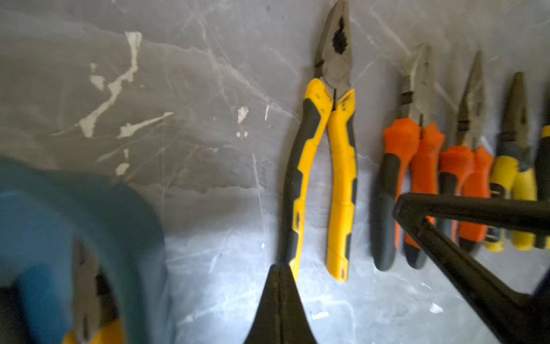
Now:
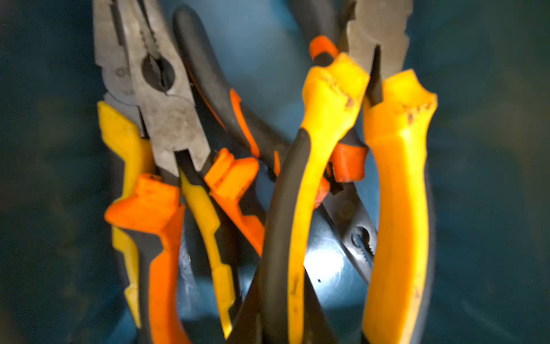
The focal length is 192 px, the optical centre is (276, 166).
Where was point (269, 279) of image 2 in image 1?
moved
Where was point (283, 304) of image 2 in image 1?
moved
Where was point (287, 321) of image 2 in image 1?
moved
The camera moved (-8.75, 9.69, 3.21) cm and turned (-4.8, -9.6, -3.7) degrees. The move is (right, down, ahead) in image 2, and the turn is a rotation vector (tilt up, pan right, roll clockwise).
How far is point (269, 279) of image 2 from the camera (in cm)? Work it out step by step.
Match in image 1: it moved, so can't triangulate
Depth by eye ≈ 5.4 cm
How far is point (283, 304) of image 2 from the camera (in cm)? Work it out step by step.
Match in image 1: it moved, so can't triangulate
Depth by eye ≈ 5.2 cm
